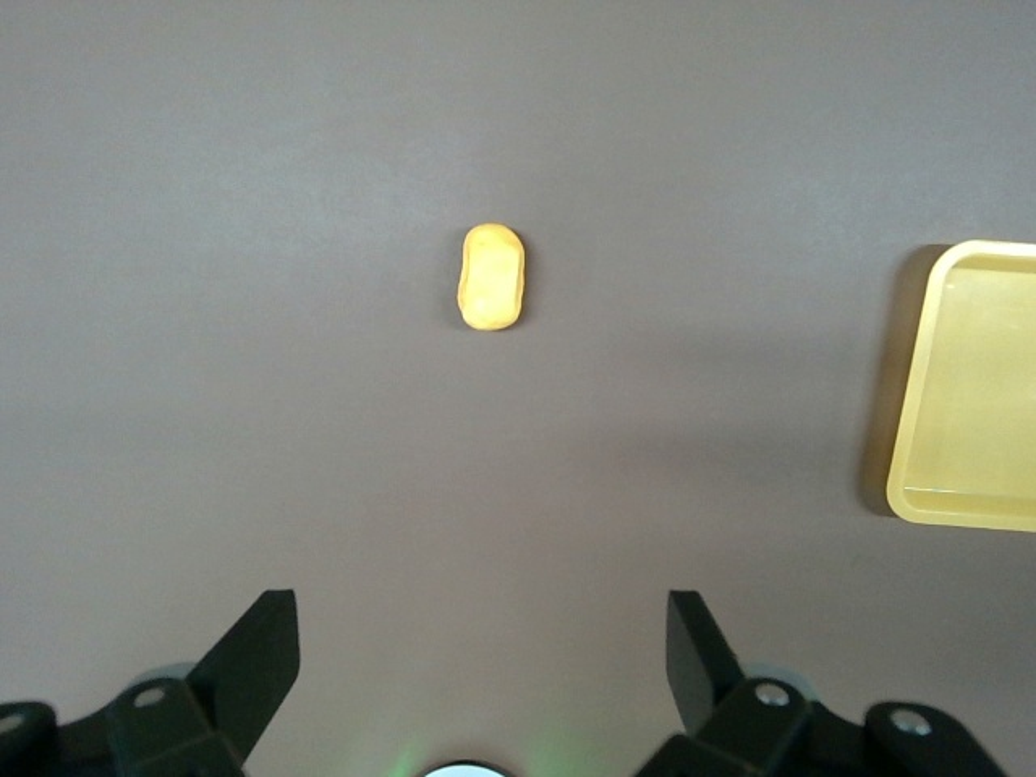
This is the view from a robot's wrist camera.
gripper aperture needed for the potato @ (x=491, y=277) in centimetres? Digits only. 5.8
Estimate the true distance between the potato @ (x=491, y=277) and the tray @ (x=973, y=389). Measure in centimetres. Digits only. 46.8
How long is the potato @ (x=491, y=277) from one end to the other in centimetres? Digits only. 9.2
